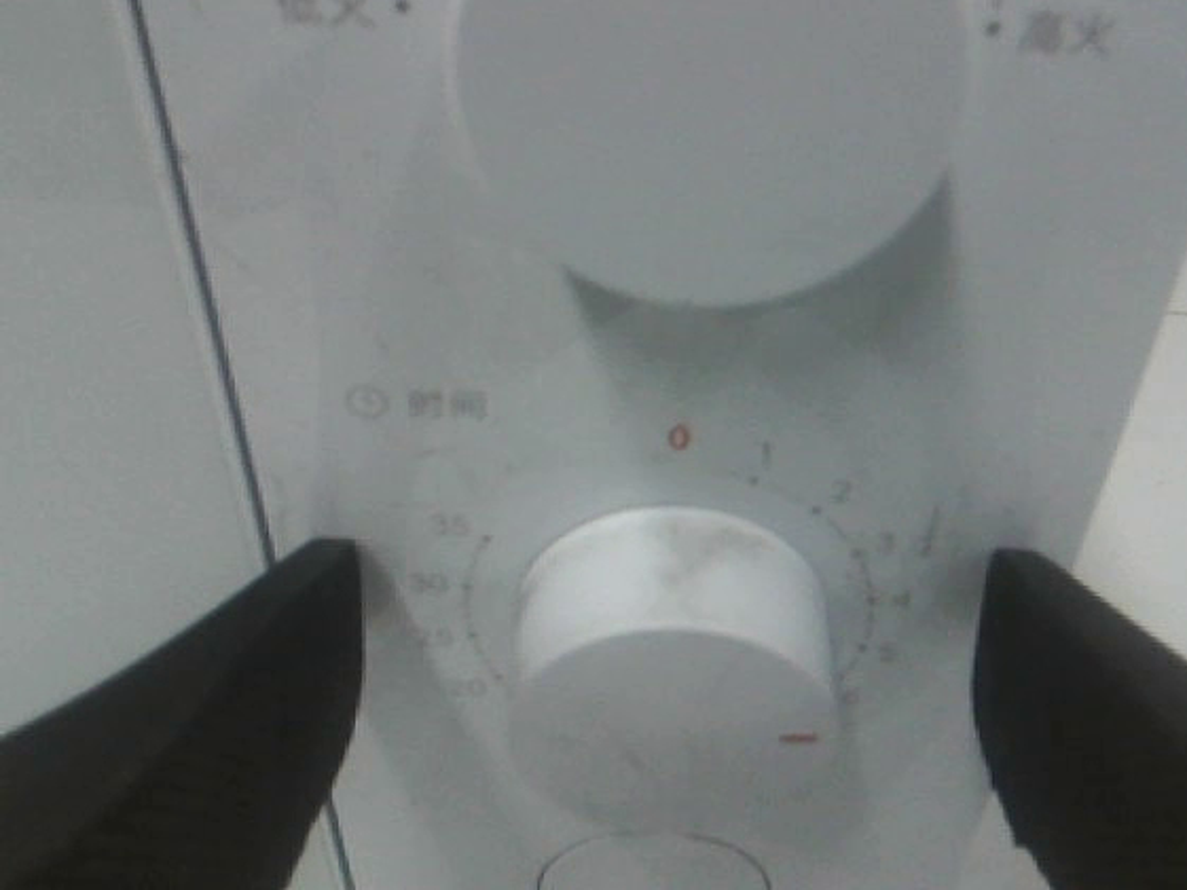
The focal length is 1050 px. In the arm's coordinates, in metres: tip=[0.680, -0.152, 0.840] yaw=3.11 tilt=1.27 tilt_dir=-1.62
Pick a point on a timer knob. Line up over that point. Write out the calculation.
Timer knob: at (673, 624)
Where the gripper would land: (679, 618)
Gap right in the picture ≈ -0.002 m
Gap up in the picture ≈ -0.009 m
Picture right, in the arm's axes = (cos(yaw), sin(yaw)) = (cos(3.11), sin(3.11)) = (-1.000, 0.032)
Picture up, in the arm's axes = (-sin(yaw), cos(yaw)) = (-0.032, -1.000)
Move = gap right * picture right + gap up * picture up = -0.002 * (-1.000, 0.032) + (-0.009) * (-0.032, -1.000) = (0.002, 0.009) m
Target = tip + move = (0.680, -0.152) + (0.002, 0.009) = (0.682, -0.143) m
Length of the move = sqrt(0.002^2 + 0.009^2) = 0.009 m
Lined up already (within 0.02 m)? 0.009 < 0.02, so yes
